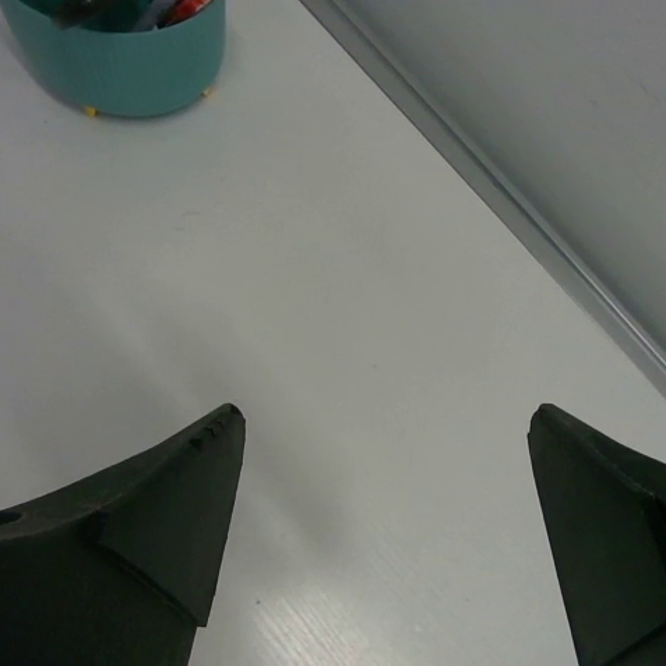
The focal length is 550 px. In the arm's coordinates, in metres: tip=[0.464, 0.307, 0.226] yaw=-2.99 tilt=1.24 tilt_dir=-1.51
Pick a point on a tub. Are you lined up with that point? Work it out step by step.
Tub: pixel (122, 59)
Going straight down, the gripper lands at: (292, 502)
Offset right in the image ~ -0.136 m
Offset up in the image ~ 0.267 m
Image right, in the arm's axes = (cos(yaw), sin(yaw)) = (cos(-2.99), sin(-2.99)) = (-0.989, -0.151)
Image up, in the arm's axes = (-sin(yaw), cos(yaw)) = (0.151, -0.989)
Move = offset right * image right + offset up * image up = -0.136 * (-0.989, -0.151) + 0.267 * (0.151, -0.989) = (0.175, -0.244) m
Target = tip + move = (0.464, 0.307) + (0.175, -0.244) = (0.639, 0.063) m
Length of the move = sqrt(0.175**2 + (-0.244)**2) = 0.300 m
Lined up (within 0.02 m)? 0.300 >= 0.02, so no
